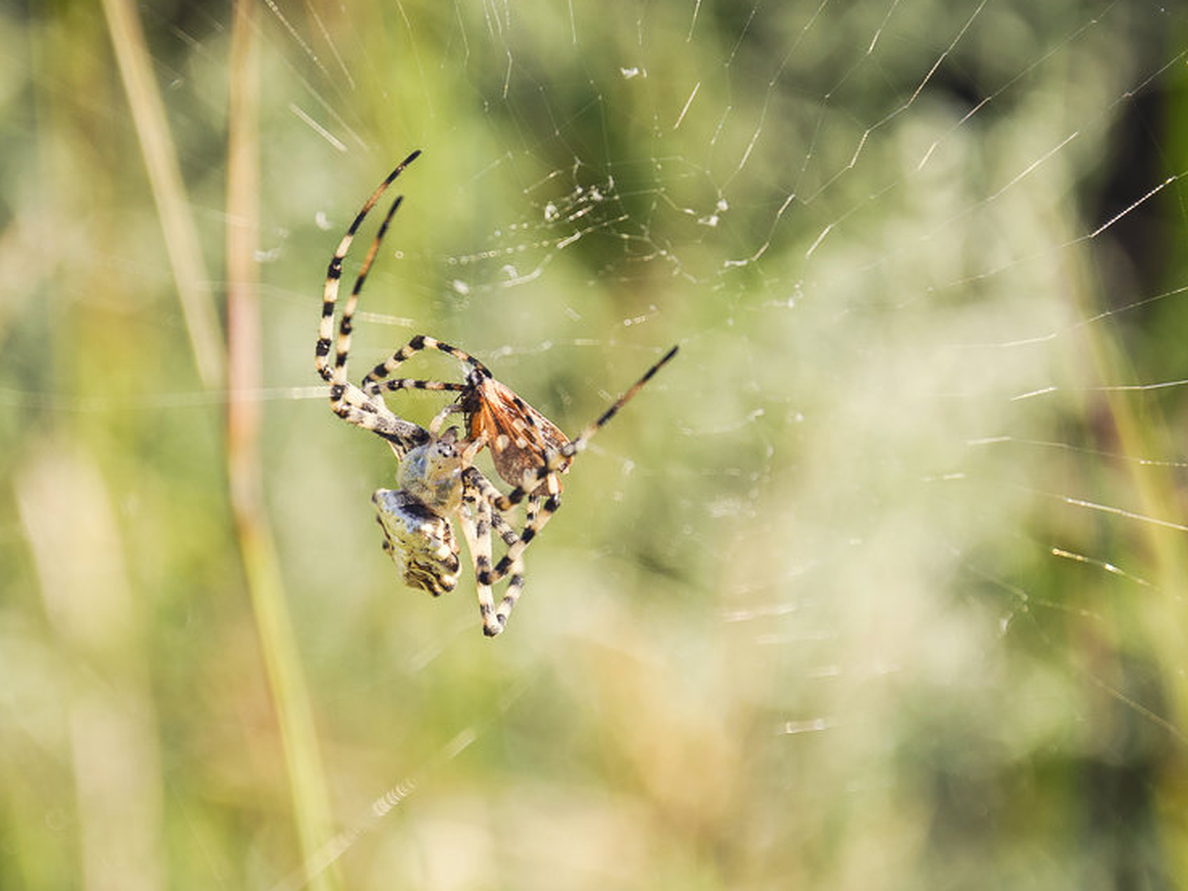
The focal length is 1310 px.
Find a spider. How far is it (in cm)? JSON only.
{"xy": [450, 445], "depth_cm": 13.0}
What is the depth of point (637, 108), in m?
0.145
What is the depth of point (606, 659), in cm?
12.9
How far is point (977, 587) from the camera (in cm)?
13.8
